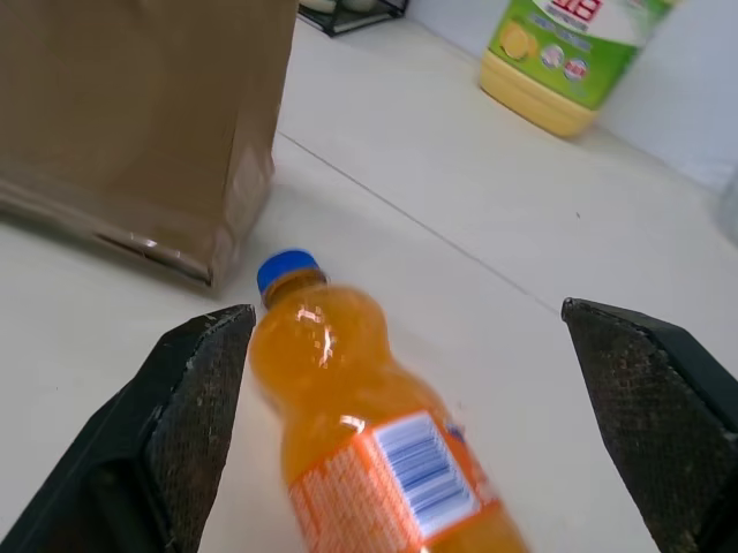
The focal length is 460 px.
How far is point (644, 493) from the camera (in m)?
0.073
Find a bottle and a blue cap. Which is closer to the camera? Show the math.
Bottle: at (383, 475), depth: about 13.2 cm
Blue cap: at (285, 262), depth: about 20.0 cm
Comparison: 13.2 < 20.0
Closer to the camera: bottle
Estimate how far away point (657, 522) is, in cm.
7.0
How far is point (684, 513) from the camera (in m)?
0.065
